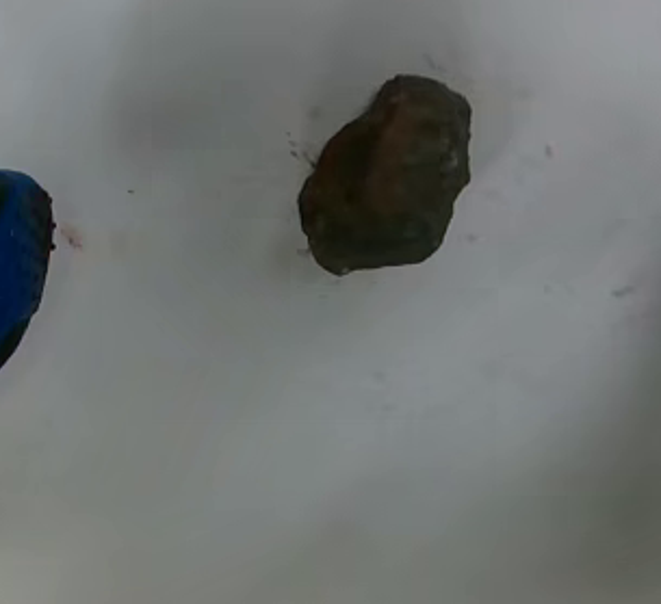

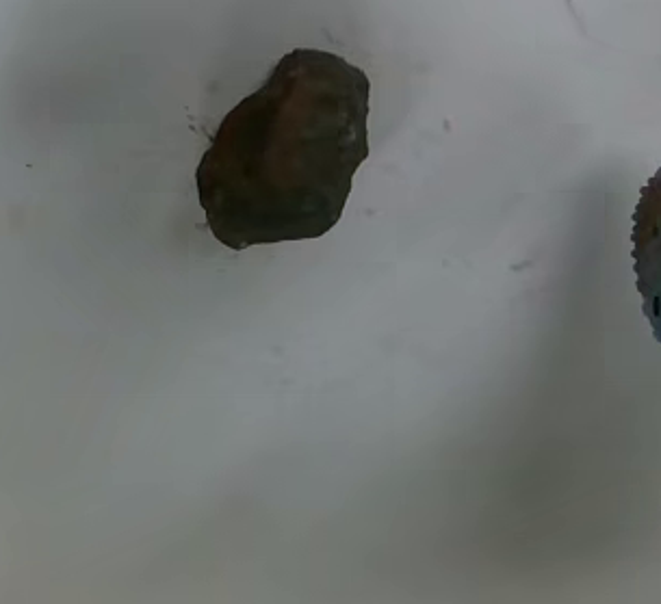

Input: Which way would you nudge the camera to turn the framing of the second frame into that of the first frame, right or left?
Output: left
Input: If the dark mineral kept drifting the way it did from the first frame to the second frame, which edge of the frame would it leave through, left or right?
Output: left
